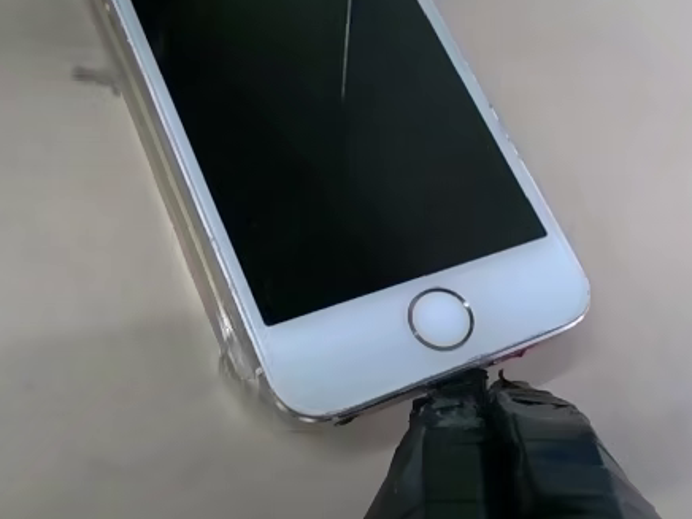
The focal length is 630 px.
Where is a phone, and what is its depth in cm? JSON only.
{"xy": [378, 297], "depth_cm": 10.0}
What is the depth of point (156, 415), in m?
0.097
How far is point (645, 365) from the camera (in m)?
0.125
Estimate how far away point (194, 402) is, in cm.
9.9
